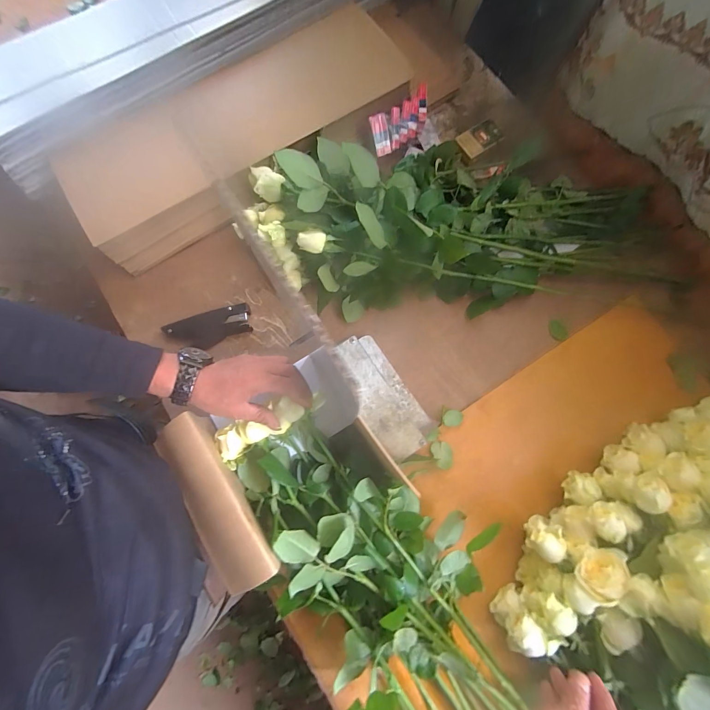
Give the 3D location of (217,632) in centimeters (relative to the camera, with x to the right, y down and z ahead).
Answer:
(-46.7, 94.1, 114.5)

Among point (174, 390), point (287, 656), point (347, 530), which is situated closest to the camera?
point (174, 390)

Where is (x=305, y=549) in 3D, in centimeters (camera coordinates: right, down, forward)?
(-6.0, 23.6, 40.9)

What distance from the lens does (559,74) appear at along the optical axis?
652 mm

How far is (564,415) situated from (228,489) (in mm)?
553

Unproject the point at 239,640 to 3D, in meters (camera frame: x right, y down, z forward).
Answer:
(-0.391, 0.968, 1.143)

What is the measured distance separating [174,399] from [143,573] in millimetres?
172

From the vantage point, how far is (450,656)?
0.443 metres

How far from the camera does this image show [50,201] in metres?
1.492

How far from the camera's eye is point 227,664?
1.130m

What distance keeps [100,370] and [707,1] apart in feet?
2.917

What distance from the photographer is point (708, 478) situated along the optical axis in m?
0.429

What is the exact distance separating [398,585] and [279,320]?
445 mm

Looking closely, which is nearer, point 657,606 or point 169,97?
point 657,606

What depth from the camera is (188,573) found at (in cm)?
36.3

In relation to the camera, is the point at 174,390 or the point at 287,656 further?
the point at 287,656

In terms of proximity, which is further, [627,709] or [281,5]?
[281,5]

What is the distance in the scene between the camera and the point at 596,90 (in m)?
0.604

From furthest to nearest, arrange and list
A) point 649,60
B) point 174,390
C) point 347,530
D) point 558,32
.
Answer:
1. point 558,32
2. point 649,60
3. point 347,530
4. point 174,390

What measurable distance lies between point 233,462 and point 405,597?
11.14 inches

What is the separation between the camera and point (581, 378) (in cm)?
60.1

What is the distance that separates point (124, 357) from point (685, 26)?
864 millimetres

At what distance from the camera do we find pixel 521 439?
577mm
